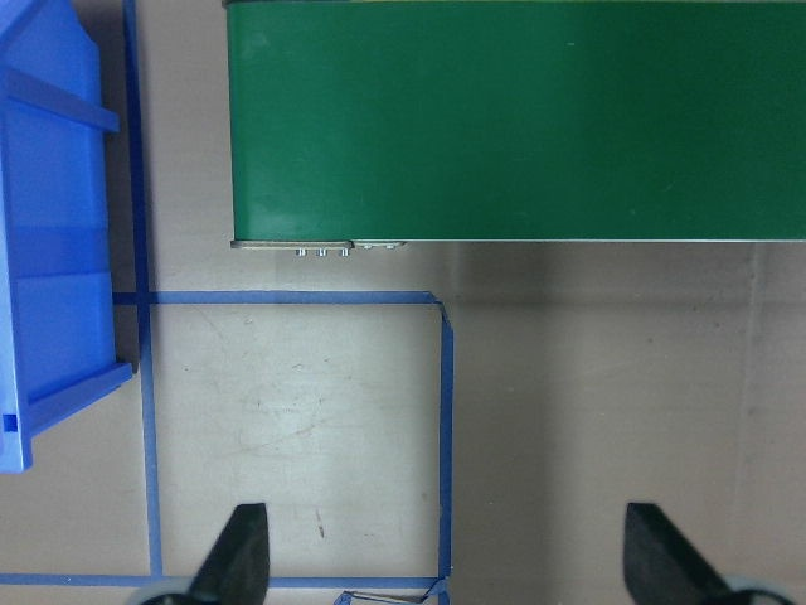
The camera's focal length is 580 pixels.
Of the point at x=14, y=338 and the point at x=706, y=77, the point at x=706, y=77 is lower.
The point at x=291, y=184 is 2.7 inches above the tabletop.
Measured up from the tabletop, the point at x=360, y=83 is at 2.7 inches.
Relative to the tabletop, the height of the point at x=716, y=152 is 2.8 inches.
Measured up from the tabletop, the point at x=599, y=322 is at 0.0 inches.
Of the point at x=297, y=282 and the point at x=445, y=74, the point at x=297, y=282 is lower.
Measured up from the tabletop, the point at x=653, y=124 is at 2.7 inches.
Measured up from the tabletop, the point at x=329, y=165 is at 2.7 inches.
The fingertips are 12.0 inches off the tabletop.
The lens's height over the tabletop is 18.0 inches.
